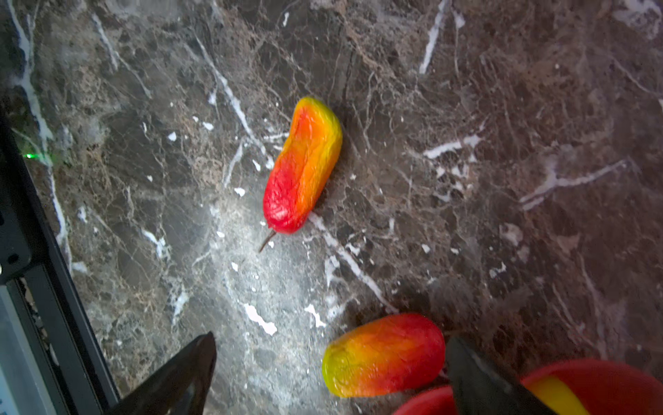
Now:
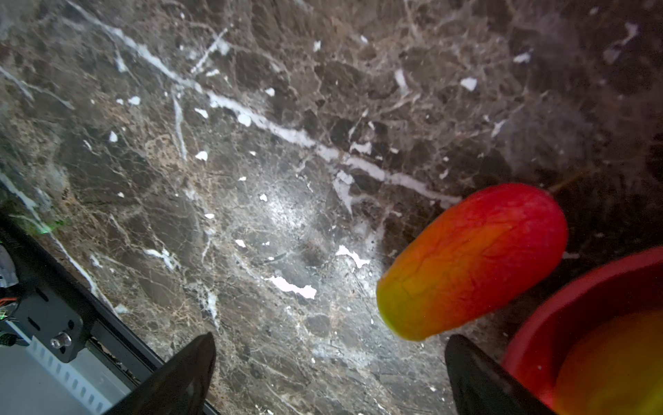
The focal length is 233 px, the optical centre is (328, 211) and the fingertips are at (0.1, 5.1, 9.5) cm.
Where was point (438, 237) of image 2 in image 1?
[377, 333]
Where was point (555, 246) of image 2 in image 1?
[436, 366]
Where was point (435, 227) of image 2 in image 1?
[378, 325]
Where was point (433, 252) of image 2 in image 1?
[371, 341]
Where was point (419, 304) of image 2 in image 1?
[352, 372]
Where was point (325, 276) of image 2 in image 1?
[289, 321]
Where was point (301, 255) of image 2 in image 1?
[278, 298]
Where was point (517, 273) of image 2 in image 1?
[412, 375]
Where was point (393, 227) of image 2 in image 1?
[351, 309]
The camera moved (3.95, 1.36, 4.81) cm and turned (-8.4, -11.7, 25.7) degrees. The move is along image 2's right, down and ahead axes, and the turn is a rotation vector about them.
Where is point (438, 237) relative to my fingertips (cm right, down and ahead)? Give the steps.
Match in image 1: (377, 333)
Lens distortion: small, but non-square pixels can throw off triangulation
Depth by eye ≈ 9.5 cm
Right of the camera = (x - centre x) × depth / focal length = (438 - 328) × 9.5 / 233 = 4.5 cm
Down from the camera = (y - centre y) × depth / focal length = (237 - 211) × 9.5 / 233 = 1.1 cm
From the fingertips = (right, down, depth) - fingertips = (4.5, 1.1, 9.5) - (0.1, 5.1, 9.5) = (4.4, -4.0, 0.0) cm
Would closing now pinch that exact spot? no
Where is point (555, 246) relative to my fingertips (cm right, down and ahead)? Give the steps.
Match in image 1: (436, 366)
Lens distortion: small, but non-square pixels can throw off triangulation
Depth by eye ≈ 8.1 cm
Right of the camera = (x - centre x) × depth / focal length = (555 - 328) × 8.1 / 233 = 7.9 cm
Down from the camera = (y - centre y) × depth / focal length = (246 - 211) × 8.1 / 233 = 1.2 cm
From the fingertips = (right, down, depth) - fingertips = (7.9, 1.2, 8.1) - (0.1, 5.1, 9.5) = (7.8, -3.9, -1.4) cm
Would closing now pinch that exact spot? no
